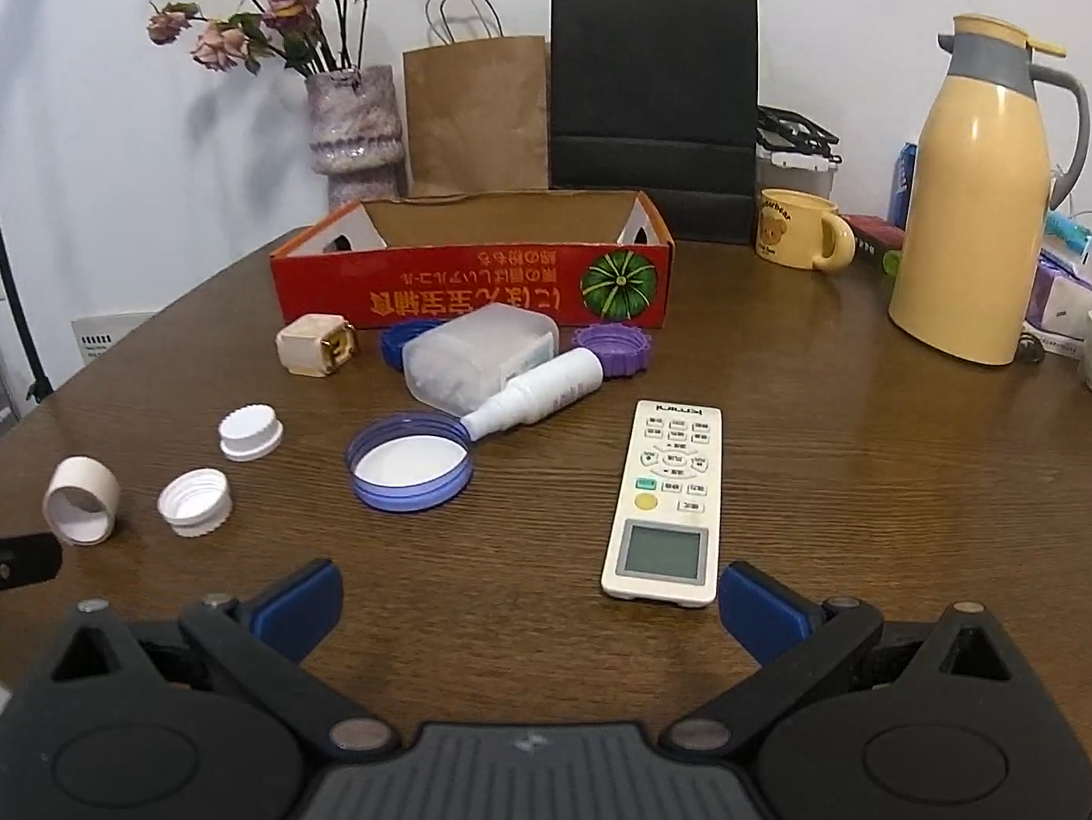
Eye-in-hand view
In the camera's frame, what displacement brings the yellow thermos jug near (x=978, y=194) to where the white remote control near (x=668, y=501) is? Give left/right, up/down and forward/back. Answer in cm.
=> Left 30.6 centimeters, down 22.7 centimeters, back 8.3 centimeters.
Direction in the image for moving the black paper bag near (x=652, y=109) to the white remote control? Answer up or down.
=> Down.
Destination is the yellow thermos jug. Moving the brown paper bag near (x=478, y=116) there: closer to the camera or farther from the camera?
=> Closer.
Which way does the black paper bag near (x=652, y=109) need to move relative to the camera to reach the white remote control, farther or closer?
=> Closer.
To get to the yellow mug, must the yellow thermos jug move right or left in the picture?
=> Left.
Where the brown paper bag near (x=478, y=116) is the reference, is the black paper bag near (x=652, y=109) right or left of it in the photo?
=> Right.
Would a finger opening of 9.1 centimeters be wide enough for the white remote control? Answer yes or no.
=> Yes.
